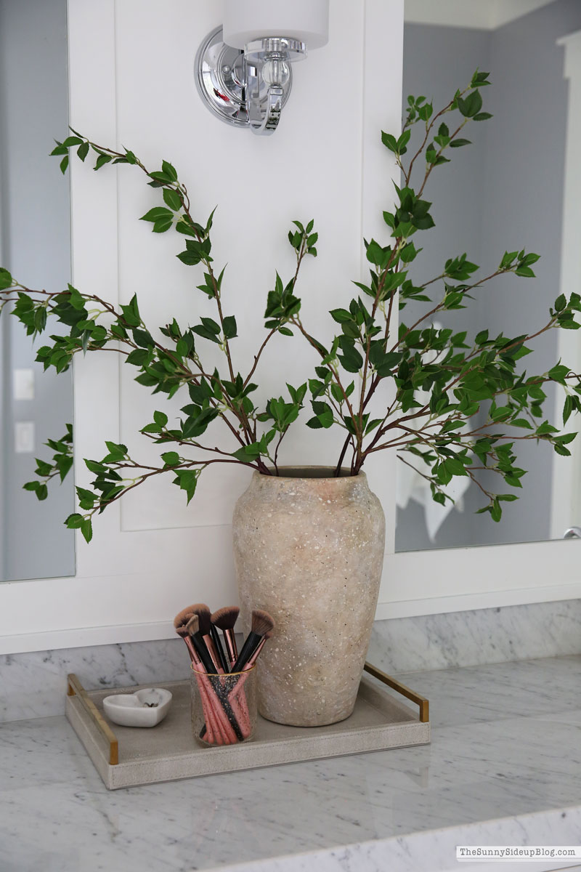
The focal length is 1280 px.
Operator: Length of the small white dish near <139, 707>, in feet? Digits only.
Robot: 0.3
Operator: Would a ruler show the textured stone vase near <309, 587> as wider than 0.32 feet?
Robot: yes
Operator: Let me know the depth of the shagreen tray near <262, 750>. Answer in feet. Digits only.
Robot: 5.0
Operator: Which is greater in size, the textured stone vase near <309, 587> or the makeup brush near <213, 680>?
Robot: textured stone vase
